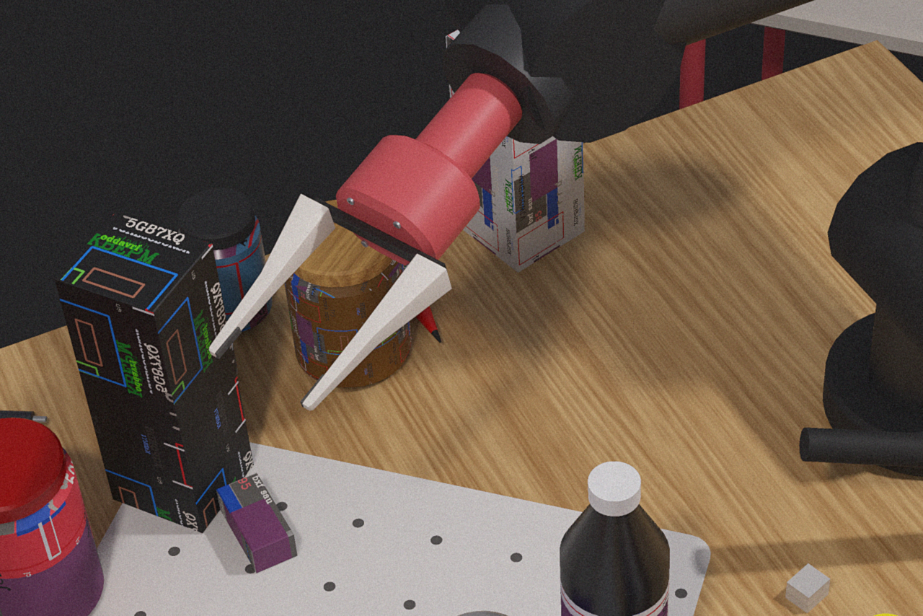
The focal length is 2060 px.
Prompt: Estimate depth: the block located at x=807, y=588.
Response: About 1.35 m.

Prompt: Estimate depth: the bottle located at x=614, y=552.
Response: About 1.19 m.

Prompt: Estimate depth: the box located at x=156, y=368.
Response: About 1.32 m.

Prompt: Estimate depth: the spot at x=343, y=262.
Response: About 1.45 m.

Prompt: Estimate depth: the spot at x=76, y=337.
Response: About 1.34 m.

